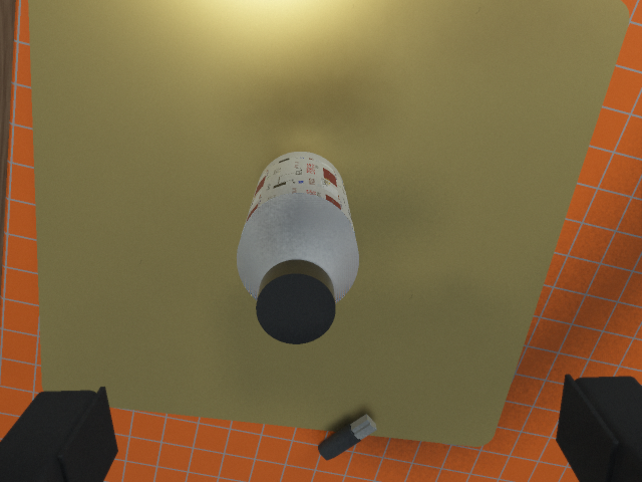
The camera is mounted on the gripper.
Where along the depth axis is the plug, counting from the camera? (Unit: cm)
The plug sits 40.4 cm from the camera.
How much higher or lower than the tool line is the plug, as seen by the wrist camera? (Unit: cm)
The up/down offset of the plug from the tool axis, in the gripper frame, is 19.8 cm down.
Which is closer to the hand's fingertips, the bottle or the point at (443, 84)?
Of the bottle and the point at (443, 84), the manipulator's fingertips sit nearer to the bottle.
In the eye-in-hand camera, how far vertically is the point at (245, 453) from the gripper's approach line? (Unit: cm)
On the wrist cam picture, the point at (245, 453) is away from where the fingers aim, vertically, by 22.2 cm down.
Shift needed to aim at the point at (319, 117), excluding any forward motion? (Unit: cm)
To center the point at (319, 117) on the tool axis, the gripper moves 0.5 cm left and 2.9 cm up.
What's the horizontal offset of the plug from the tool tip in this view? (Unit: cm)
Compared with the fingertips, the plug sits off to the side by 1.5 cm right.
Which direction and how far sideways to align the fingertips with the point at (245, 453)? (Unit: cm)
Lining my fingers up with the point at (245, 453) takes a sideways move of 6.2 cm left.
